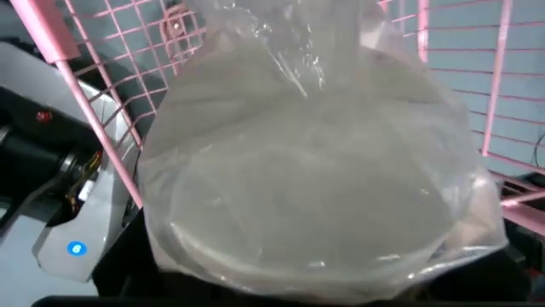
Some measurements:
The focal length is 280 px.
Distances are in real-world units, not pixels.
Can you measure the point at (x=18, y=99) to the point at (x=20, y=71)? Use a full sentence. The vector from the point at (x=18, y=99) to the point at (x=20, y=71) has a length of 6.3 cm.
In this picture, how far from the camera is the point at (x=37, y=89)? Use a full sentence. From where the picture was taken, the point at (x=37, y=89) is about 59.3 cm away.
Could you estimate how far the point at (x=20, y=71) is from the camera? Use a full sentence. The point at (x=20, y=71) appears at a camera distance of 57.0 cm.
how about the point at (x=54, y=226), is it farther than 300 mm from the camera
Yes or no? Yes
